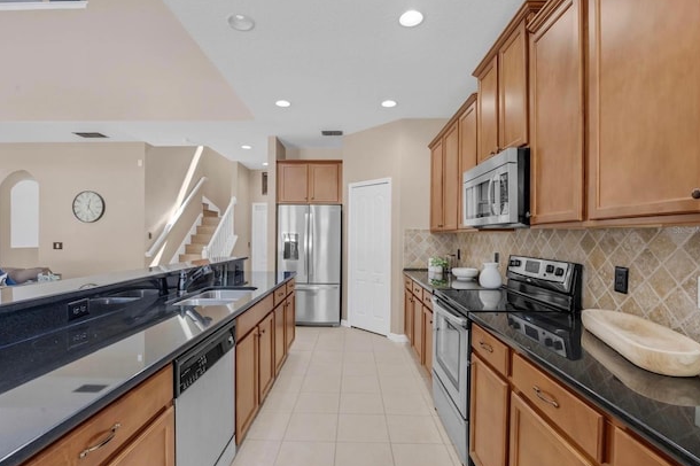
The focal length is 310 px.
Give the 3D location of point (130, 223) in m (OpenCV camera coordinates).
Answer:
(-3.78, -0.17, 5.35)

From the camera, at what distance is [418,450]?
2.00 metres

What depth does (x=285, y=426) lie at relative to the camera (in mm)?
2219

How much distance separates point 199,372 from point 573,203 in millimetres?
1793

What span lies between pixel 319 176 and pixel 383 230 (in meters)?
1.35

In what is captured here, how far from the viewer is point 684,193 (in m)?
0.91

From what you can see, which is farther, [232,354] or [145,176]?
[145,176]

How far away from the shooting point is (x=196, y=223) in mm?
6984

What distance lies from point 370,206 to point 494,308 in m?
2.66

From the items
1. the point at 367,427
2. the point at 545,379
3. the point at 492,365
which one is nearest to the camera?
the point at 545,379

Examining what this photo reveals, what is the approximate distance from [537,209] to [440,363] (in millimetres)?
1287

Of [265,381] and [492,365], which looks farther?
[265,381]

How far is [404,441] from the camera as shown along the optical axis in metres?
2.09

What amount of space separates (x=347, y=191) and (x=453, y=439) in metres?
3.32

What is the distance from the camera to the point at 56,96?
4273mm

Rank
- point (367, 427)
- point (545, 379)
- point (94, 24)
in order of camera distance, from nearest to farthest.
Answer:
point (545, 379)
point (367, 427)
point (94, 24)

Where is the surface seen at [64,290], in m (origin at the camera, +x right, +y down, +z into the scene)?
(-1.32, 0.27, 1.44)

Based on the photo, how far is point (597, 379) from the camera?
961 millimetres

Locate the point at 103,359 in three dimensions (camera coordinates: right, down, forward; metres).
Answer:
(-0.85, 0.44, 1.08)

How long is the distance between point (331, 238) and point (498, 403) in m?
3.35

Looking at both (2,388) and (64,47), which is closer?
(2,388)

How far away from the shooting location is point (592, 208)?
126 centimetres

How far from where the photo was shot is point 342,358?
344 centimetres
